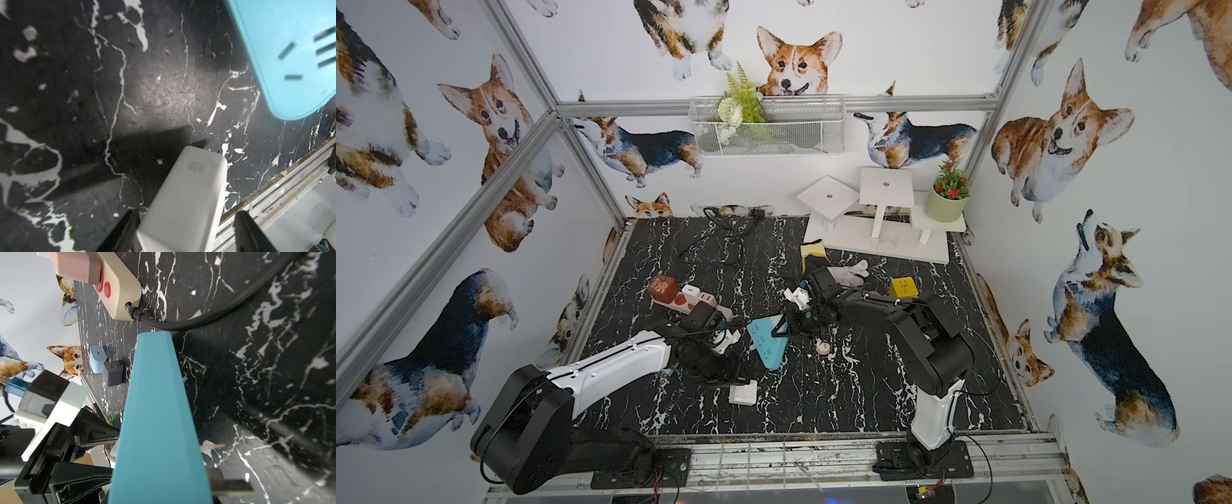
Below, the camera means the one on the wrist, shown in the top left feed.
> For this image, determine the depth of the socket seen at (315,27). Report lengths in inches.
The depth is 2.8 inches.
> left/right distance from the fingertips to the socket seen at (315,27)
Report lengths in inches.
It's 1.9 inches right.
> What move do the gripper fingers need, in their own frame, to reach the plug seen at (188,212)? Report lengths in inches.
About 0.0 inches left, 0.3 inches up and 0.0 inches back.
